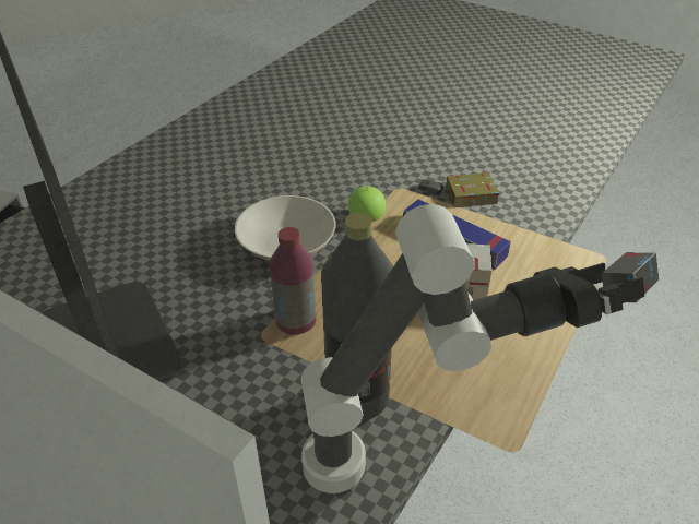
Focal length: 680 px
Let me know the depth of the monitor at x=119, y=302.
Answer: Depth: 43.1 in.
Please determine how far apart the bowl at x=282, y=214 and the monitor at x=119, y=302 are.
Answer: approx 12.7 in
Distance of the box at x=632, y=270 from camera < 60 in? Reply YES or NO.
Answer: YES
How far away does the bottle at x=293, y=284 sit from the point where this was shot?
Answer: The camera is 38.7 in from the bottle at x=293, y=284.
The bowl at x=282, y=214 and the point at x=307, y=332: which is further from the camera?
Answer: I think the bowl at x=282, y=214.
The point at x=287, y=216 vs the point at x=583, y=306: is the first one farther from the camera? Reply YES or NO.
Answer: YES
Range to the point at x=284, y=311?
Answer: Approximately 40.3 in.
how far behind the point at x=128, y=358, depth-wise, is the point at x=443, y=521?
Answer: About 29.6 in.
